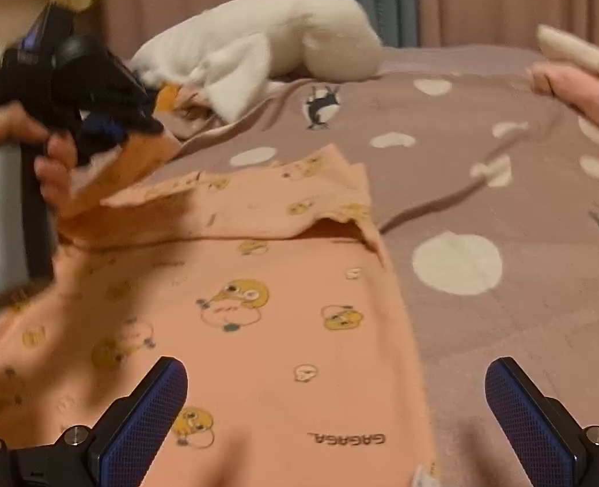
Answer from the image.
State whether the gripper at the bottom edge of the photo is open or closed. The gripper is open, with its two jaws spread well apart.
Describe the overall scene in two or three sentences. A peach-orange piece of fabric printed with yellow ducks is laid out on a bed with a mauve, white-spotted cover. A white plush-looking item lies toward the back in front of curtains, and a hand and a dark device are visible at the left. Two dark gripper jaws frame the bottom of the view.
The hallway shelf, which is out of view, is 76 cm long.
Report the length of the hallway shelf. 76 cm
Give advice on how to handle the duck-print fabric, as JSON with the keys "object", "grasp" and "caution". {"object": "duck-print fabric", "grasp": "pinch a free edge or corner gently between the jaws", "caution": "lift slowly and avoid gripping the bed cover underneath"}
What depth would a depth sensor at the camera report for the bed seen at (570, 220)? Around 24.9 cm
